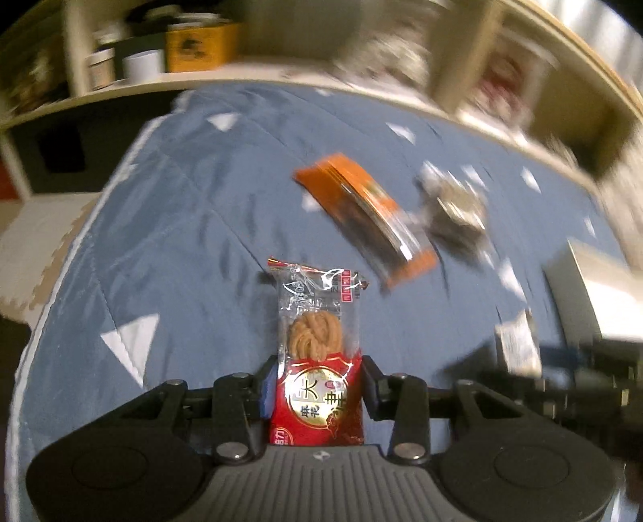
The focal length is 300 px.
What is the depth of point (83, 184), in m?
0.525
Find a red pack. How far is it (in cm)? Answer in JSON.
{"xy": [318, 404], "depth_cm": 12.7}
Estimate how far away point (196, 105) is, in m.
0.310
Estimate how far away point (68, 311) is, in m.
0.149
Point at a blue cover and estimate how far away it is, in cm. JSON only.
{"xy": [181, 233], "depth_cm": 19.7}
